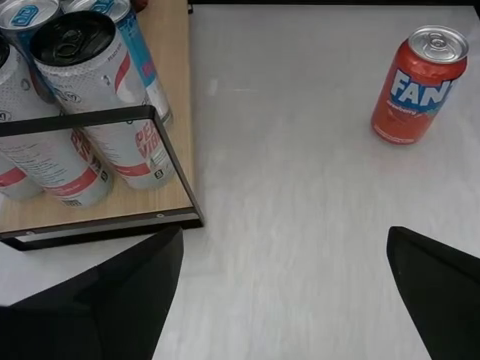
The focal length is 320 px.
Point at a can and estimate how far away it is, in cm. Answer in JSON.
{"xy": [420, 85], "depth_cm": 30.8}
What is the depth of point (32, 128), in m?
0.19
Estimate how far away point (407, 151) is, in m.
0.39
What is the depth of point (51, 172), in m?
0.26
